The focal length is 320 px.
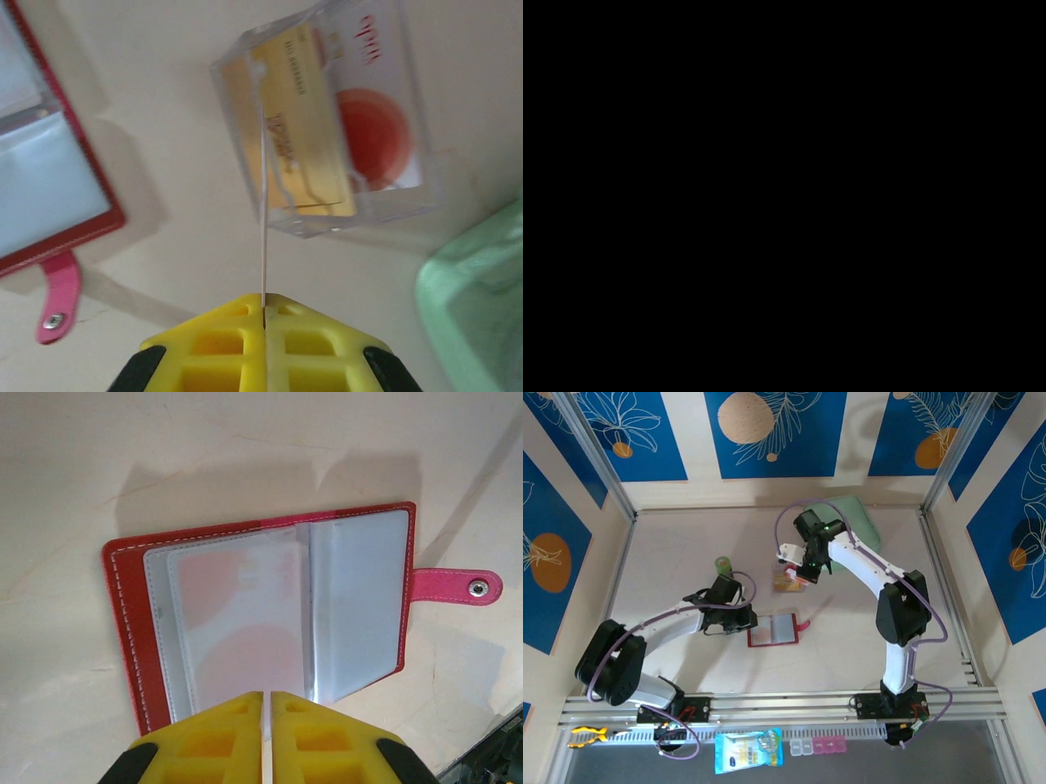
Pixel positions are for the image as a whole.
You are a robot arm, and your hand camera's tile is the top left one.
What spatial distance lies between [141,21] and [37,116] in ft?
0.262

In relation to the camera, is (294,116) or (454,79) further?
(454,79)

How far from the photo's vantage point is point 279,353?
0.061m

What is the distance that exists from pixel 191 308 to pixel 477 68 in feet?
0.791

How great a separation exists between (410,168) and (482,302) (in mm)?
90

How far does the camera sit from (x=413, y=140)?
14.4 centimetres

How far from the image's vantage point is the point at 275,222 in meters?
0.203

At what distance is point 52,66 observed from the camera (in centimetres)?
18.1

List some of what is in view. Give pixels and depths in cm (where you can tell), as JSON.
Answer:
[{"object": "red disc", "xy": [376, 131], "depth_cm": 15.2}, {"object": "tan-orange card", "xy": [297, 123], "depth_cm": 16.0}, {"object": "clear box", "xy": [327, 114]}]

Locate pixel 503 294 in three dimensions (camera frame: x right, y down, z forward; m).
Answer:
(0.128, 0.051, 0.167)

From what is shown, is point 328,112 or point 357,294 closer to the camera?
point 328,112

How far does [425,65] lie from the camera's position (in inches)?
7.80

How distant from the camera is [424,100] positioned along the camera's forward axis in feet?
0.663

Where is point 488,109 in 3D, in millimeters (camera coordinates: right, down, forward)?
(148, -56, 206)

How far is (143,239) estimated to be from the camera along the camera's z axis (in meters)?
0.202

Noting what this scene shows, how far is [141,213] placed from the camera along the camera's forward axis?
19.9 cm

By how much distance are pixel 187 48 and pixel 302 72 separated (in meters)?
0.077

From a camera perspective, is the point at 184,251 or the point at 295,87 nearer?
the point at 295,87
